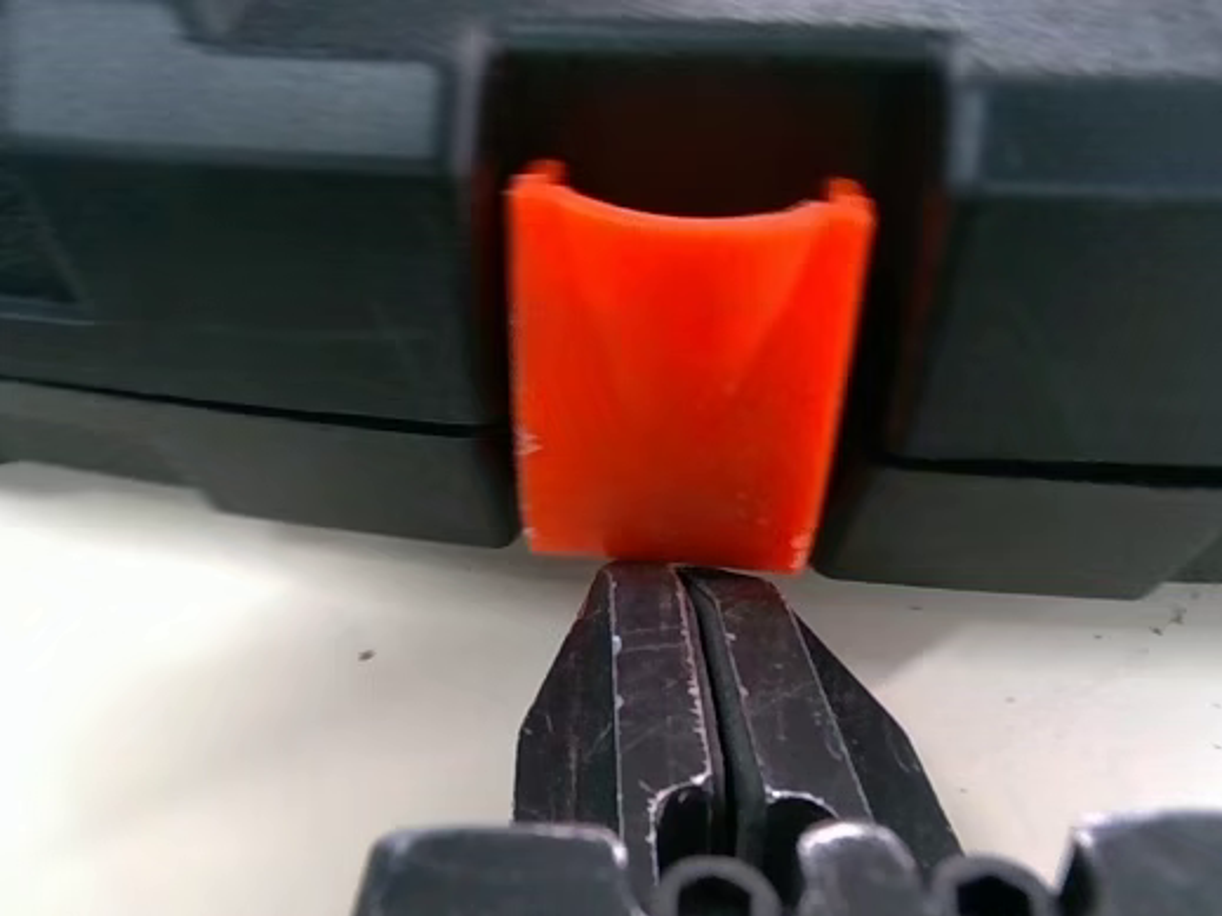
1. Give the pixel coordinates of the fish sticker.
no fish sticker visible
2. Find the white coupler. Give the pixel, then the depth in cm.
white coupler not visible
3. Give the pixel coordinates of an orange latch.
column 683, row 368
